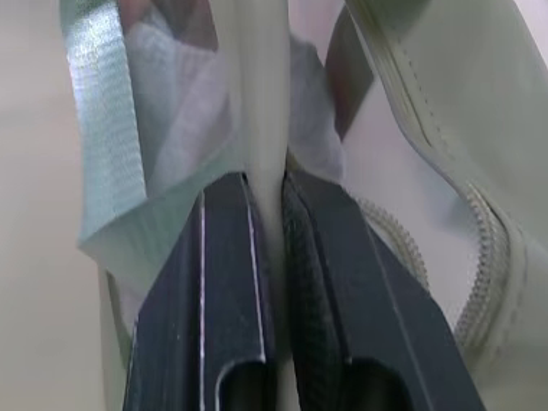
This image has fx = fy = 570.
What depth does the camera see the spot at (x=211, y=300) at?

Roughly 6.5cm.

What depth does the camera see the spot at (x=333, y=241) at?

Roughly 7.3cm.

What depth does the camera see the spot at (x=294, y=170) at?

Roughly 9.2cm.

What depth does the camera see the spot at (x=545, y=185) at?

Roughly 11.7cm.

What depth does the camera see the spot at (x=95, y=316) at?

Roughly 20.6cm.

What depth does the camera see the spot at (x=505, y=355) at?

Roughly 9.6cm.

